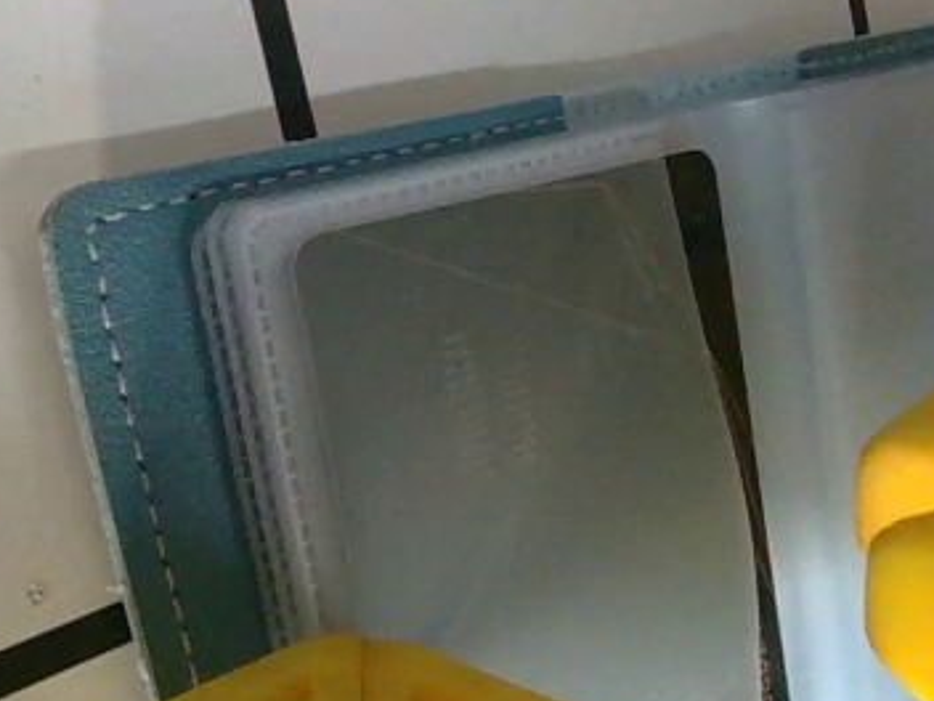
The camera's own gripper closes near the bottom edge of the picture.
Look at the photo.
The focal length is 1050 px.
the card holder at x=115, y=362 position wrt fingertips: 20 mm to the left / 29 mm up / 10 mm forward
